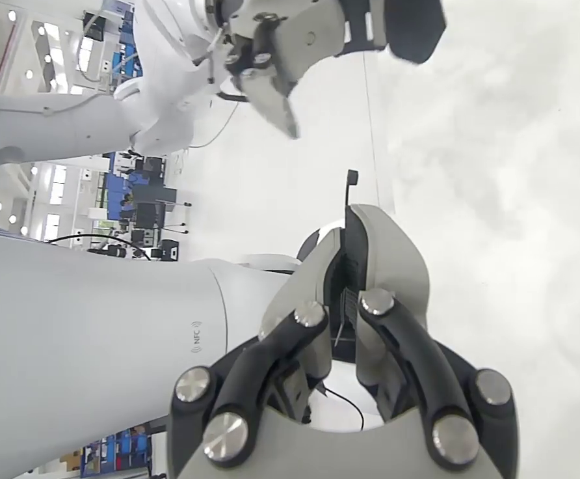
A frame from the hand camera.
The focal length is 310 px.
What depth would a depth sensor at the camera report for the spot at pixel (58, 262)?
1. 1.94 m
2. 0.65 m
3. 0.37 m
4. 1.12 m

3. 0.37 m

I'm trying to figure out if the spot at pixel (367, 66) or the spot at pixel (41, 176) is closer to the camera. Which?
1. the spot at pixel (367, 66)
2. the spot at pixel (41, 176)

1. the spot at pixel (367, 66)

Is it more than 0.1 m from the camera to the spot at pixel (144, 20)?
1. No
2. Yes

2. Yes

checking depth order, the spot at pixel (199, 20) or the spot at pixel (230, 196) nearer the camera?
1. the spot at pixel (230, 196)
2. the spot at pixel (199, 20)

2. the spot at pixel (199, 20)

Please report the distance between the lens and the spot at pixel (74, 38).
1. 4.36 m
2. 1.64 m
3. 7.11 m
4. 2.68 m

1. 4.36 m

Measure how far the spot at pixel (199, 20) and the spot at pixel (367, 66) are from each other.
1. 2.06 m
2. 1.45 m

2. 1.45 m

